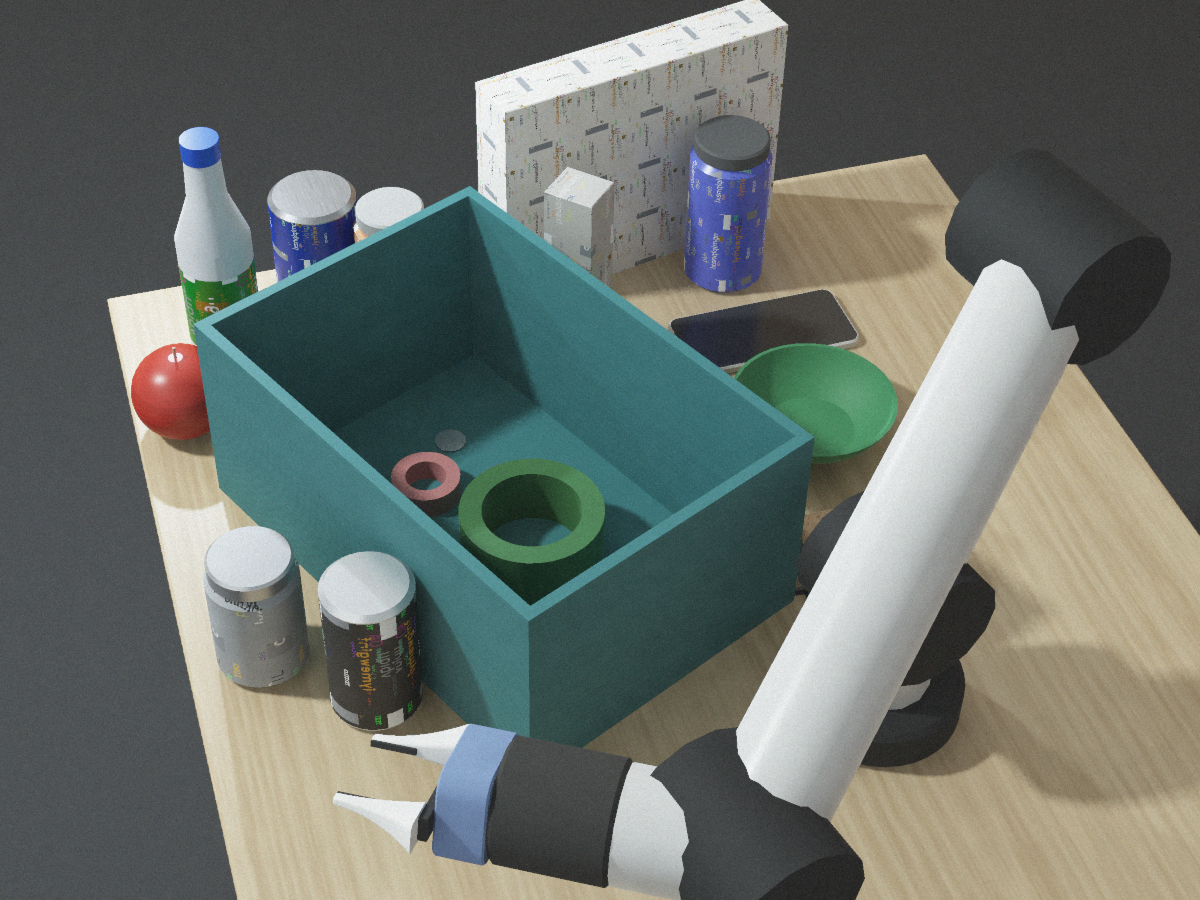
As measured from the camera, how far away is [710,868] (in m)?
1.096

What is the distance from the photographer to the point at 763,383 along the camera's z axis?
5.529 ft

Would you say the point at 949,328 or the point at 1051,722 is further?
the point at 949,328

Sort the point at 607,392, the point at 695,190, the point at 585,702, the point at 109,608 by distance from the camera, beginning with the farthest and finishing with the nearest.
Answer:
1. the point at 109,608
2. the point at 695,190
3. the point at 607,392
4. the point at 585,702

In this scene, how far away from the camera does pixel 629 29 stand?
3.209 meters

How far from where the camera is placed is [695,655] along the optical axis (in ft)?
4.839

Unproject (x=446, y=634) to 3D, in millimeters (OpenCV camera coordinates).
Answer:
(-105, 127, 1401)

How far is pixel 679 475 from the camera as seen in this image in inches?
61.48

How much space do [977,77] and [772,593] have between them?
1.816 metres

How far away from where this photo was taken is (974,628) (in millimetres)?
1370

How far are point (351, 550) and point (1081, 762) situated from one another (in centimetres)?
53.7

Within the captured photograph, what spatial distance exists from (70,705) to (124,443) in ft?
1.351

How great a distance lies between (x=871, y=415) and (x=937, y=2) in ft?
5.867

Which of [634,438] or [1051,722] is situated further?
[634,438]

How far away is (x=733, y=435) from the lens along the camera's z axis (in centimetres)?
147.9

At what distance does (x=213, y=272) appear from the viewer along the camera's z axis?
160.8 centimetres

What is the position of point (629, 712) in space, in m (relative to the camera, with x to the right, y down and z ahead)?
(0.021, 0.187, 1.453)
